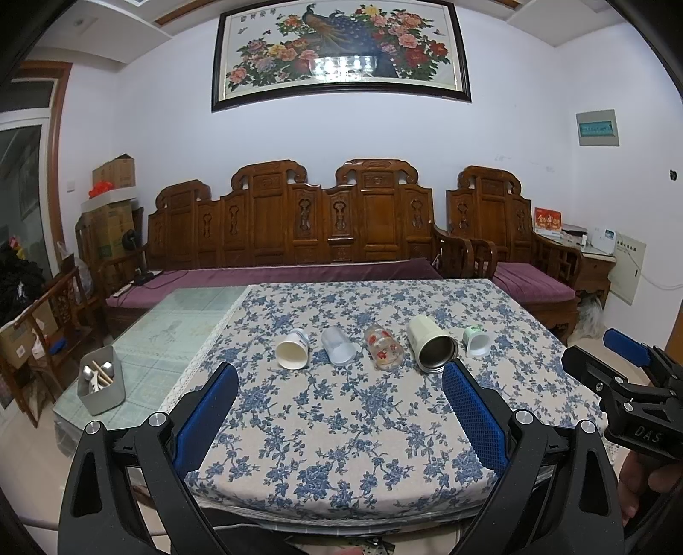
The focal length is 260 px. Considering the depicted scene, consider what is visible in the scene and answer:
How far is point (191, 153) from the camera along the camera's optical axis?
150.7 cm

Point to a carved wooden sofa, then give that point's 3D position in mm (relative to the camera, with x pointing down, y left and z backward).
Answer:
(299, 239), at (-319, 264, -1628)

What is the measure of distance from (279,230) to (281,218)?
79mm

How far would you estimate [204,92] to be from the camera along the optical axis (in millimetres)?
1327

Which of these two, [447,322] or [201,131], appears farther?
[201,131]

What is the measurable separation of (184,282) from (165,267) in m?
0.513

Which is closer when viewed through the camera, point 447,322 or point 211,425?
point 211,425

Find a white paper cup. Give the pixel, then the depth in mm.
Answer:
(293, 351), 537 mm

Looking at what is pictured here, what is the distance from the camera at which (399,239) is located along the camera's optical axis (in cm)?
160.1

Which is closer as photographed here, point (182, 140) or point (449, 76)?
point (449, 76)

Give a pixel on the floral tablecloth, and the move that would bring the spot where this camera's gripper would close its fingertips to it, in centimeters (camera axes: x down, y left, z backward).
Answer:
(342,427), offset (19.7, -0.2, -26.9)

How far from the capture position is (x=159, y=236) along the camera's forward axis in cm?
165.7

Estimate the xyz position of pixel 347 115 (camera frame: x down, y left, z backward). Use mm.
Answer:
(-1124, -42, -1422)

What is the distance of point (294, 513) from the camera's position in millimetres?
273

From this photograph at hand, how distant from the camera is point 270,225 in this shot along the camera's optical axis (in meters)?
1.620

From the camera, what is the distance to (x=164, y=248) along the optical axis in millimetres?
1673

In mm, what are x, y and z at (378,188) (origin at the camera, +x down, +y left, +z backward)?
(-636, -234, -1554)

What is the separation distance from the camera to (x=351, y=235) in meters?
1.613

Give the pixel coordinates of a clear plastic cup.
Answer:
(338, 347)

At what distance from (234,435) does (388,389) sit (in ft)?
0.982

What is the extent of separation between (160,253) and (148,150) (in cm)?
89.4

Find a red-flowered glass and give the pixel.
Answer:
[383,352]

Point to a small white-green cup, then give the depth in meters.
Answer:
[477,342], 0.540 meters
